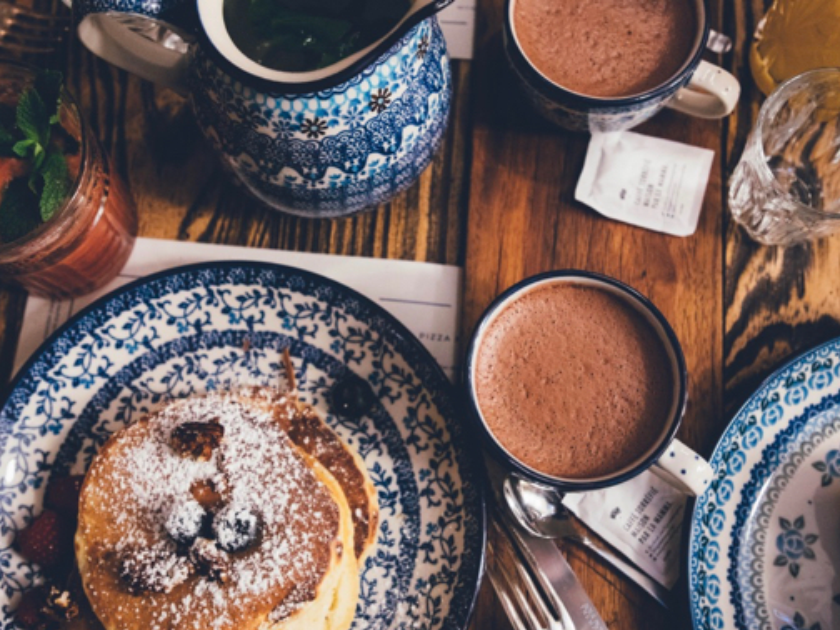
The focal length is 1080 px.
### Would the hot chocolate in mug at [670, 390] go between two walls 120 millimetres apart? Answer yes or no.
Yes

